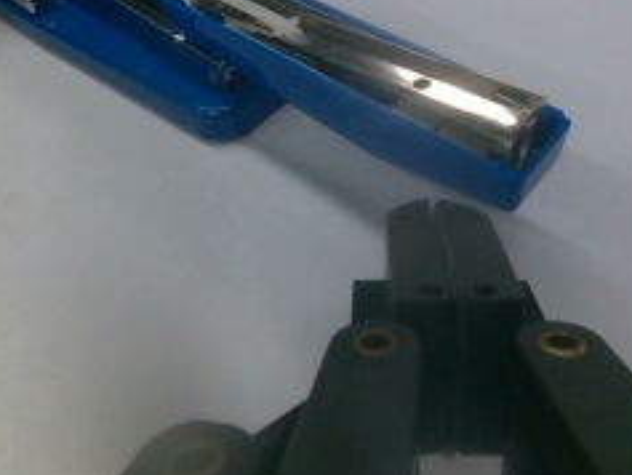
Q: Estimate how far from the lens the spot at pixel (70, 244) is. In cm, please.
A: 15.4 cm
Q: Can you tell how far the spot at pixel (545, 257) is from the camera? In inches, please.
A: 5.5 in
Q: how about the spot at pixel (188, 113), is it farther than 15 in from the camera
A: no
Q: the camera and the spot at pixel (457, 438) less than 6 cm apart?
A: no
